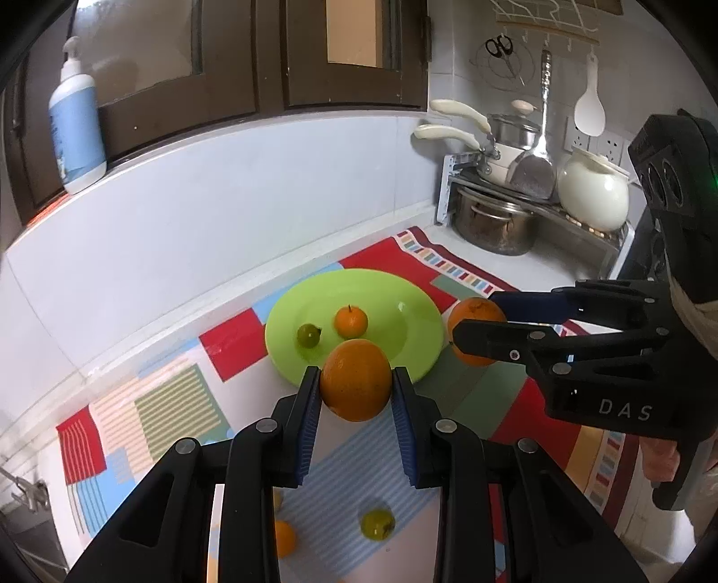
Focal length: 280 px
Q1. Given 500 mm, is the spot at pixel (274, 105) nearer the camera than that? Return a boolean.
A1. true

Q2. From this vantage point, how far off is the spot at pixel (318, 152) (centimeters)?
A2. 32.6 cm, roughly.

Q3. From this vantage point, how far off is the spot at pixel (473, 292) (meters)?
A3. 0.404 m or so.

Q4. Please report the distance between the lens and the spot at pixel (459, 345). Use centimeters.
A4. Estimated at 12.8 cm.

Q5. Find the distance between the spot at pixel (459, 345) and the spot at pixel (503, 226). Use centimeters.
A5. About 42.4 cm, straight-line.

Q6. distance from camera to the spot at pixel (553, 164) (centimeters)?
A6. Close to 35.3 cm.

